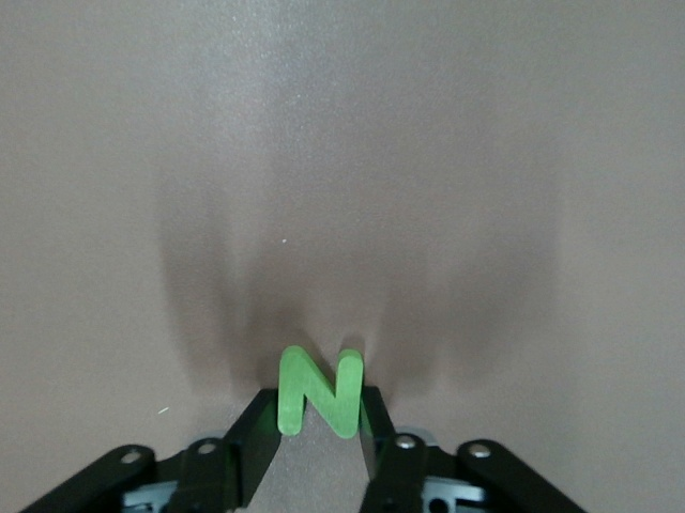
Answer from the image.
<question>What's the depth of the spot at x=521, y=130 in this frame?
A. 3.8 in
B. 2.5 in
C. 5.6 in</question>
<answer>C</answer>
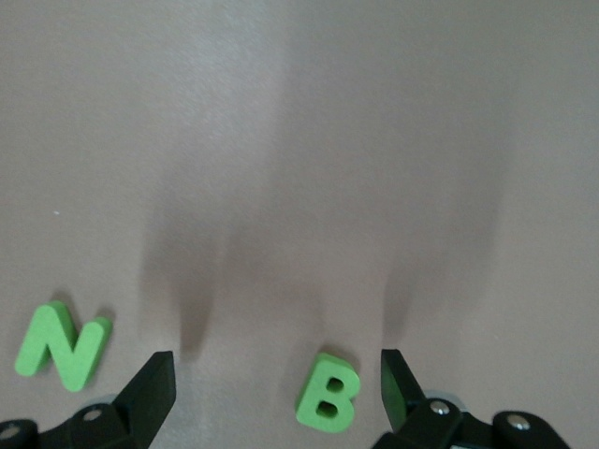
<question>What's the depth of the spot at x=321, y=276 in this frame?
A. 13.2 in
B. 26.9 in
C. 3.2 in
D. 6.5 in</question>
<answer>D</answer>
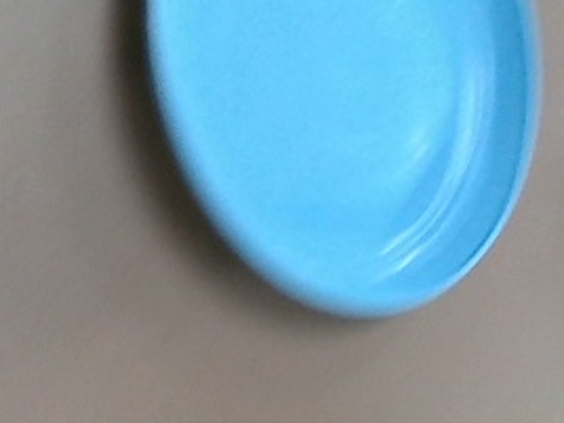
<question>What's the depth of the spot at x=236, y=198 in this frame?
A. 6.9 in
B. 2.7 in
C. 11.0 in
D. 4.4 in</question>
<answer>C</answer>
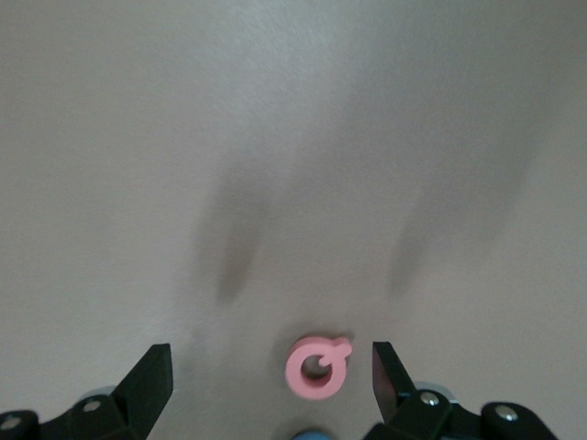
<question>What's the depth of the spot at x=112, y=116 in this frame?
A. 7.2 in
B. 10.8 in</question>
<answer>A</answer>
